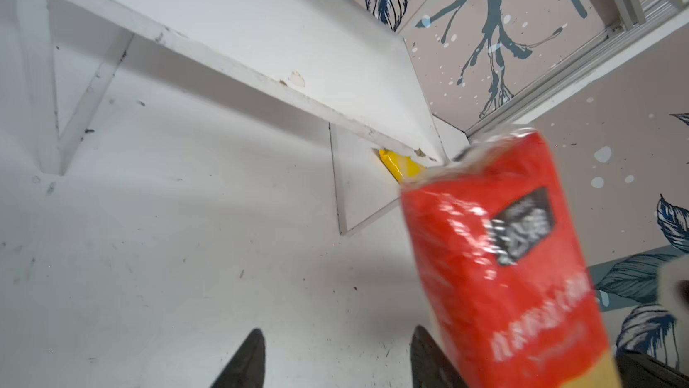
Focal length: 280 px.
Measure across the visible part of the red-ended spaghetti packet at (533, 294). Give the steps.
True size ≈ 7.3 cm
Edges: (438, 324), (588, 277)
Apparent size = √((588 − 438)² + (324 − 277)²) = 157 px
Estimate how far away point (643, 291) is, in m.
0.55
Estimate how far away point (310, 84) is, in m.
0.19
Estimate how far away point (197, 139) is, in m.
0.31
